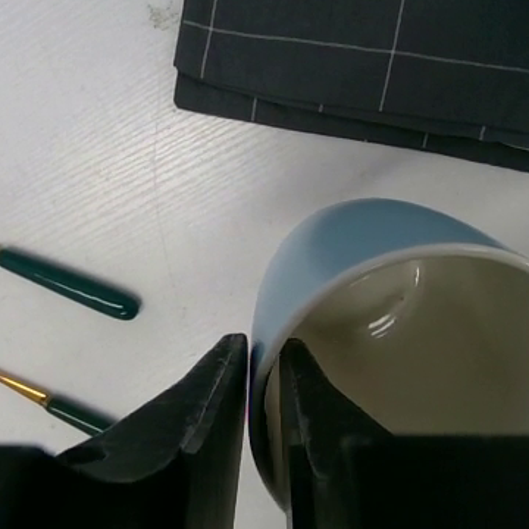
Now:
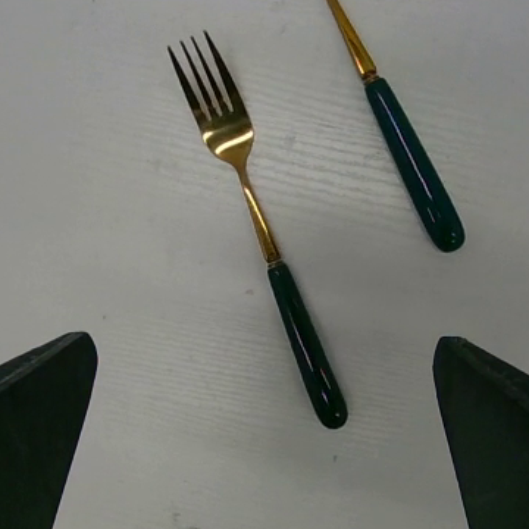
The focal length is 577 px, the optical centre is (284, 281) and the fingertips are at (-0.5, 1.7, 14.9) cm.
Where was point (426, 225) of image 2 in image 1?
[108, 314]
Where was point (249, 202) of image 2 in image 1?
out of view
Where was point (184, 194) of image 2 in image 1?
out of view
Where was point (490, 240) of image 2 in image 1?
[157, 290]
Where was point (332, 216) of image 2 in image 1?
[56, 347]
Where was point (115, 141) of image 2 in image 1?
out of view
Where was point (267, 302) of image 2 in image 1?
[65, 426]
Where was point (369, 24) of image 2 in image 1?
out of view
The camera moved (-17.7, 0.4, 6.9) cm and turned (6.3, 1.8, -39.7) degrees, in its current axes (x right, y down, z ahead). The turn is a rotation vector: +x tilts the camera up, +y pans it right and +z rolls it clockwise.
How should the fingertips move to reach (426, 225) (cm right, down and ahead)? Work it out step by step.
Match in image 1: (108, 314)
Lens distortion: small
Corrected for the turn = (108, 314) rotated by (-6.3, -1.8, 39.7) degrees = (88, 246)
Parallax in x = 88 - 426 = -338 px
Pixels from centre = 88 - 284 = -196 px
Depth = (focal length · move right - pixels from centre · move ahead) / parallax = (577 · (-17.7) - (-196) · 6.9) / (-338) = (-10212.9 - (-1352.4)) / (-338) = -8860.5 / (-338) = 26.2 cm
Right of the camera = (x - centre x) · depth / focal length = (426 - 284) · 26.2 / 577 = 6.4 cm
Down from the camera = (y - centre y) · depth / focal length = (225 - 281) · 26.2 / 577 = -2.5 cm
From the fingertips = (right, down, depth) - fingertips = (6.4, -2.5, 26.2) - (-0.5, 1.7, 14.9) = (6.9, -4.2, 11.3) cm
Is that point where the fingertips would close? no
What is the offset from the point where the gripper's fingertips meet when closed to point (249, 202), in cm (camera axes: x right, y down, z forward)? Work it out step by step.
Match in image 1: out of view, so can't triangulate
Depth ≈ 27.2 cm
Right of the camera = (x - centre x) · depth / focal length = (249 - 284) · 27.2 / 577 = -1.6 cm
Down from the camera = (y - centre y) · depth / focal length = (202 - 281) · 27.2 / 577 = -3.7 cm
From the fingertips = (right, down, depth) - fingertips = (-1.6, -3.7, 27.2) - (-0.5, 1.7, 14.9) = (-1.1, -5.4, 12.3) cm
Is that point where the fingertips would close? no
